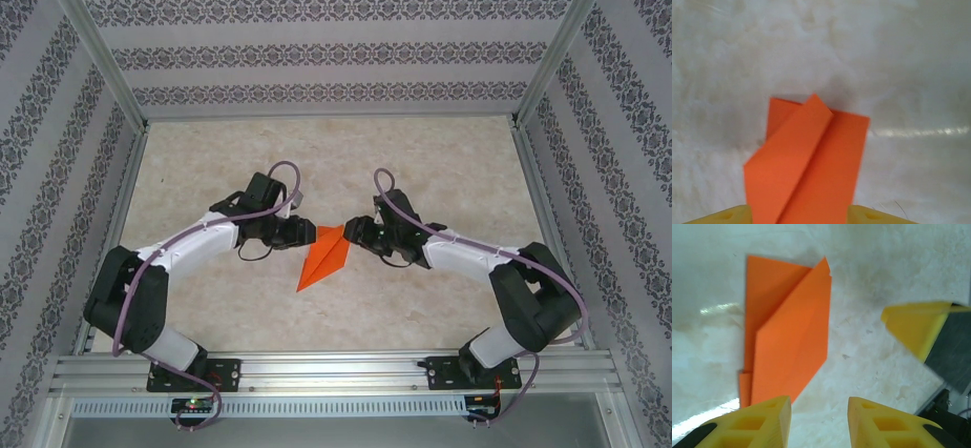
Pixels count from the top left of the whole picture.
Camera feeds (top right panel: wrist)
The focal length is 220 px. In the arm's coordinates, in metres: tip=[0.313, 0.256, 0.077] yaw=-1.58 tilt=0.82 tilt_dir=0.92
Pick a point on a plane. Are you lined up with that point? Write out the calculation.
Plane: at (806, 181)
Where the gripper would land if lowered straight down: (866, 185)
Offset right in the image ≈ -0.050 m
Offset up in the image ≈ -0.004 m
Image right, in the arm's axes = (cos(yaw), sin(yaw)) = (cos(-1.58), sin(-1.58)) = (-0.009, -1.000)
Image up, in the arm's axes = (-sin(yaw), cos(yaw)) = (1.000, -0.009)
Move = offset right * image right + offset up * image up = -0.050 * (-0.009, -1.000) + (-0.004) * (1.000, -0.009) = (-0.004, 0.050) m
New position = tip + move = (0.313, 0.256) + (-0.004, 0.050) = (0.309, 0.306) m
Length of the move = sqrt((-0.004)^2 + 0.050^2) = 0.050 m
Lined up (within 0.02 m)? 0.050 >= 0.02, so no
